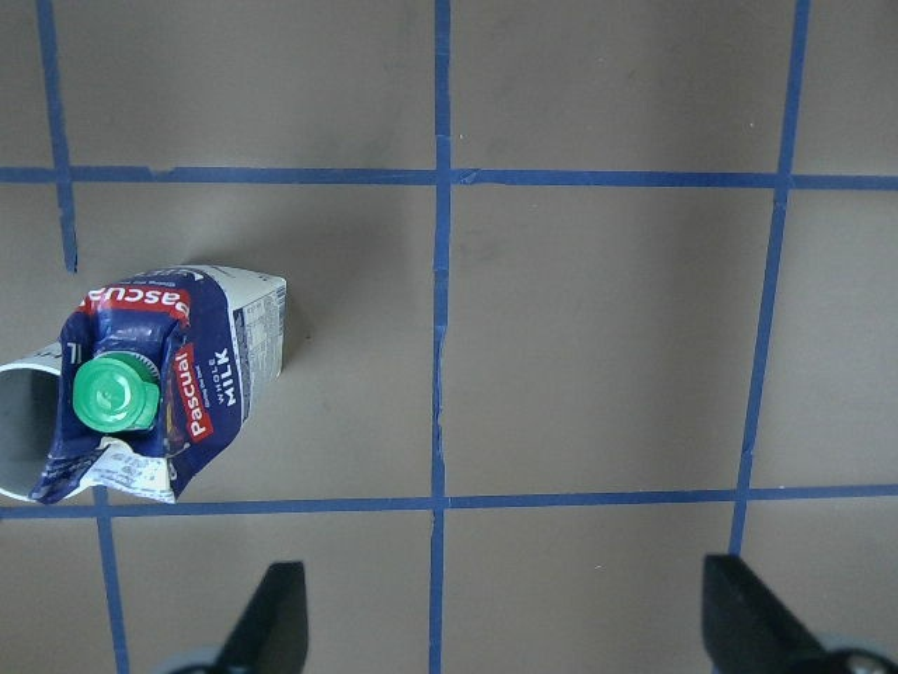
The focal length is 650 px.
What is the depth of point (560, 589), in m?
0.520
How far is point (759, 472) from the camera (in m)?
0.509
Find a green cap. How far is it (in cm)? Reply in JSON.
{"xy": [117, 389], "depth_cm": 26.1}
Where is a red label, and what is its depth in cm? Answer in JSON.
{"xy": [201, 428], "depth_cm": 30.6}
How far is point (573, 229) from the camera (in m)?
0.453
